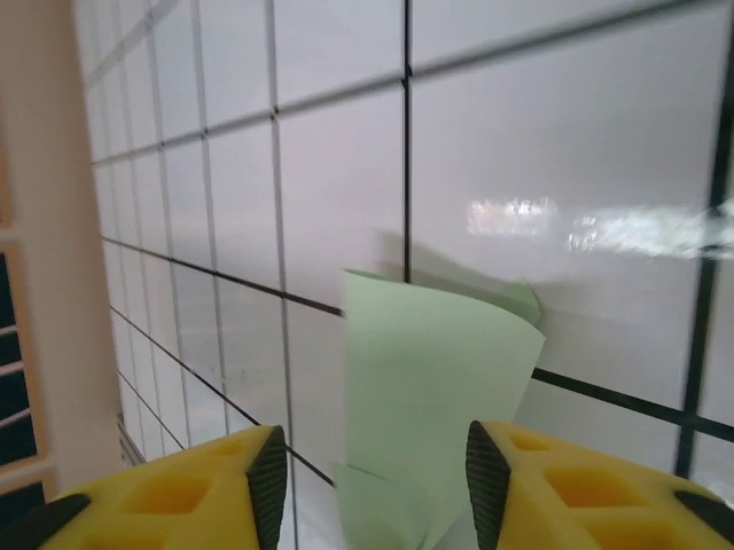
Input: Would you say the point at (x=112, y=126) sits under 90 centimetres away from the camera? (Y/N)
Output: Y
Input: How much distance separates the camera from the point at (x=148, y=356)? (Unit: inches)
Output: It's roughly 20.7 inches from the lens.
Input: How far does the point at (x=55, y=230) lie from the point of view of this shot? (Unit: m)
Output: About 0.636 metres.
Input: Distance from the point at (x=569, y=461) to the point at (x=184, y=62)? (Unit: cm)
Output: roughly 36.1 centimetres
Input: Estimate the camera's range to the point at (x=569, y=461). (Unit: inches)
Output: The depth is 2.8 inches.
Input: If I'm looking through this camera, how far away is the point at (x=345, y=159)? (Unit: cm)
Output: It's 20.3 centimetres away.
